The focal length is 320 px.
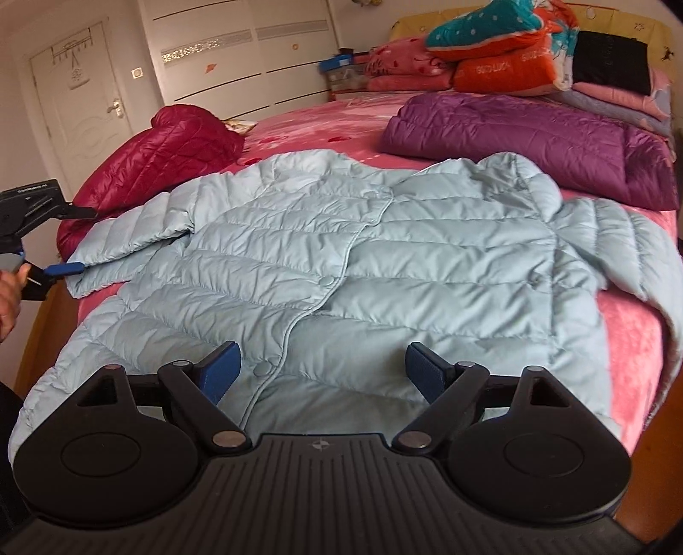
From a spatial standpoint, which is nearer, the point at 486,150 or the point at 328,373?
the point at 328,373

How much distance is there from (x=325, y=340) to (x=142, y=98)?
9.134 ft

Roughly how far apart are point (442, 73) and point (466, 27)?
1.049ft

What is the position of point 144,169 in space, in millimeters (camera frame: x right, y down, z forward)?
(-322, -184, 437)

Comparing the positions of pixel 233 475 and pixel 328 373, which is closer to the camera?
pixel 233 475

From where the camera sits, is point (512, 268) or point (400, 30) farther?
point (400, 30)

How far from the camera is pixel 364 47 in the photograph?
217.3cm

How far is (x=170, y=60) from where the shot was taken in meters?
1.717

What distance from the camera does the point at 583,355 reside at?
11.9cm

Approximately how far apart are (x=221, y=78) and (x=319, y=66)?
906 millimetres

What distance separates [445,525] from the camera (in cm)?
3.5

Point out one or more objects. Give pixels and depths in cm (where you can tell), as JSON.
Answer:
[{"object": "pale blue quilted puffer jacket", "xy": [362, 273], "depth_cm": 19.8}, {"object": "pink plush bedspread", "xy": [631, 342]}]

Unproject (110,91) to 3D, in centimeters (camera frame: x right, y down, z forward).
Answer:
(-187.7, -156.0, 177.4)

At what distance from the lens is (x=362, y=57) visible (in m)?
2.095

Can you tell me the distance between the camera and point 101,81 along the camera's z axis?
1684 mm

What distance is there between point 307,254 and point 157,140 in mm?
410

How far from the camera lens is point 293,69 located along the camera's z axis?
7.503ft

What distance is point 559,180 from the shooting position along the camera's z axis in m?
0.299
